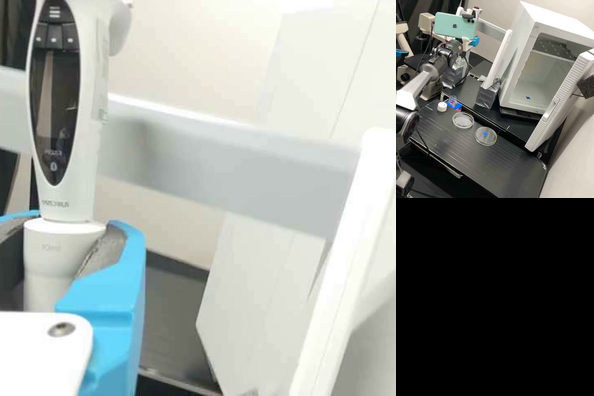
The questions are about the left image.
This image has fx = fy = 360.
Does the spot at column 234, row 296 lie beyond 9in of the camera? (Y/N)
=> Y.
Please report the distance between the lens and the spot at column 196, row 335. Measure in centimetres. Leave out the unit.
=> 60
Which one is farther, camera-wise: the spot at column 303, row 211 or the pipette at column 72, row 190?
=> spot at column 303, row 211
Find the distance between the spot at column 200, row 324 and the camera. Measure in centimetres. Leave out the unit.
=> 53
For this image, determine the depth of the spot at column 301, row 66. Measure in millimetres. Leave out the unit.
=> 369
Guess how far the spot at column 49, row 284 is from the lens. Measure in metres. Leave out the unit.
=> 0.12
